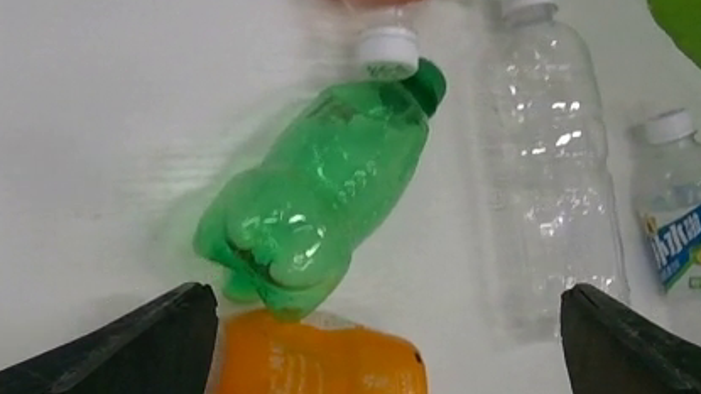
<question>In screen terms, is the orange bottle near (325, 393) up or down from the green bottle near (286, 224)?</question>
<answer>down</answer>
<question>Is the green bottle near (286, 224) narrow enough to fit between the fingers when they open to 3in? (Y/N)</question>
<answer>Y</answer>
